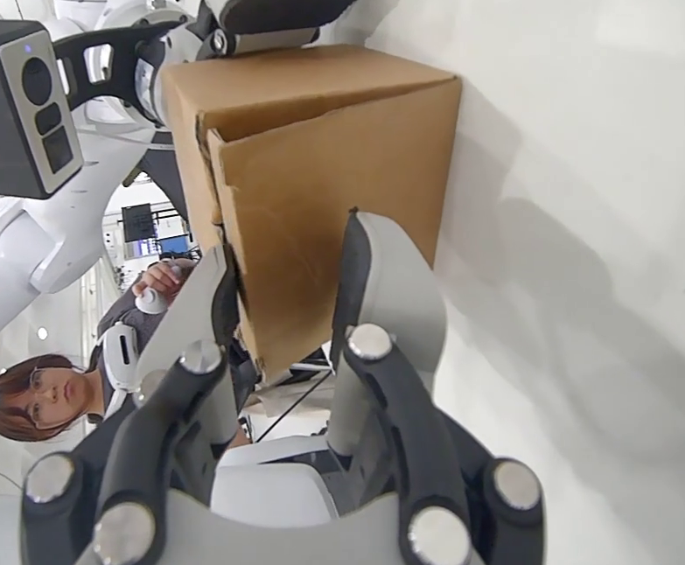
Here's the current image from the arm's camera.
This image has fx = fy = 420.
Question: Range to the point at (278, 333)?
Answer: 13.8 centimetres

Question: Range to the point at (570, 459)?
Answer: 12.6 centimetres

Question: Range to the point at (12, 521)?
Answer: 36.3 centimetres

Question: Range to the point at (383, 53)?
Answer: 14.9 centimetres

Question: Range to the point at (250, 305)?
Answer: 12.6 centimetres

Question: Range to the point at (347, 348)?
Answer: 8.8 centimetres

